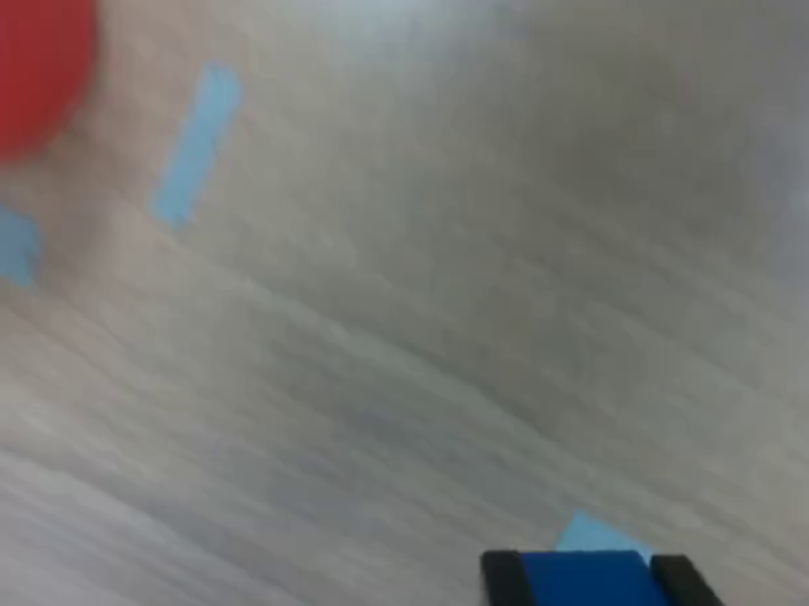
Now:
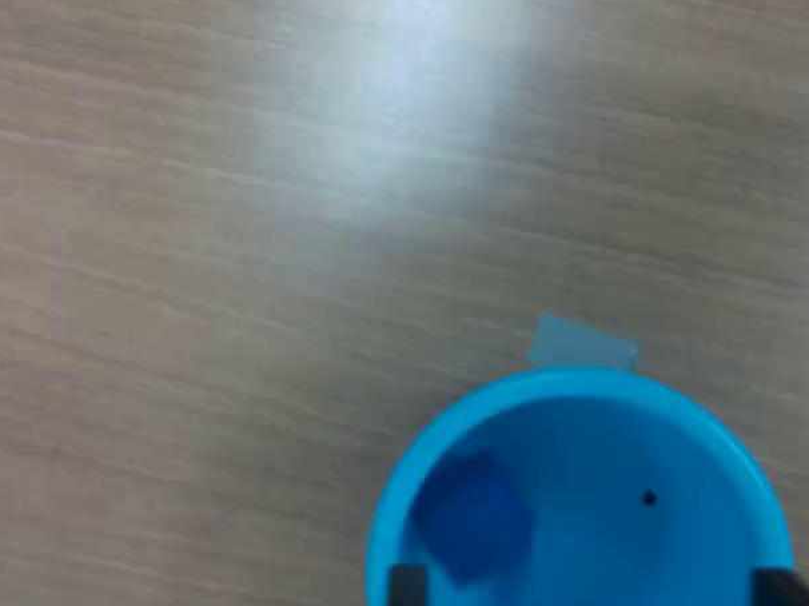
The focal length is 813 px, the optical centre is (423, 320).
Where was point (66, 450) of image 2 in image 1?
out of view
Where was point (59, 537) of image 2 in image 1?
out of view
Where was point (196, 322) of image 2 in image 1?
out of view
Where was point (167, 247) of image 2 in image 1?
out of view
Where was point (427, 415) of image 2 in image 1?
out of view
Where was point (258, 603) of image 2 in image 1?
out of view
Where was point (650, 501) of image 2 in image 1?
out of view
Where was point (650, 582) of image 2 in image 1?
out of view
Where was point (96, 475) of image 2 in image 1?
out of view
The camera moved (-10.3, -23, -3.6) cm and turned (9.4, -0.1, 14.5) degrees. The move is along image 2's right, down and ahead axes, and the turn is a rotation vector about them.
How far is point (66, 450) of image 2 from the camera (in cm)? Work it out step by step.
Same point in image 1: out of view, so can't triangulate
Estimated depth ≈ 26.9 cm
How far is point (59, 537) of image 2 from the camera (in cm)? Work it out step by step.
Same point in image 1: out of view, so can't triangulate
Estimated depth ≈ 27.0 cm
